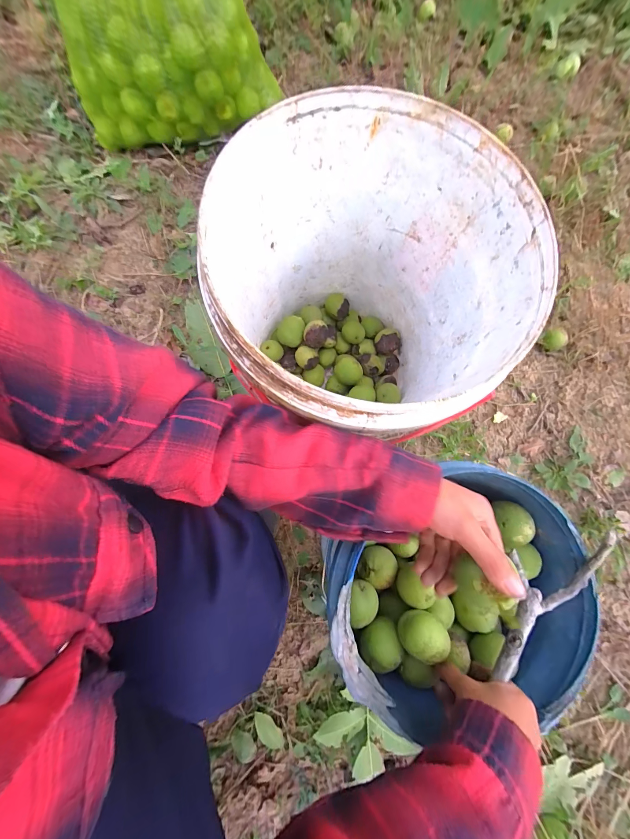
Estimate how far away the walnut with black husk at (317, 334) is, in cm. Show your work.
Endpoints: (316, 319), (316, 349)
Physical size ≈ 5.3 cm
Apparent size = 349 - 319 = 30 px
Focal length ≈ 300 px
Distance = focal length × physical size / apparent size = 300 × 5.3 / 30 = 53.0 cm
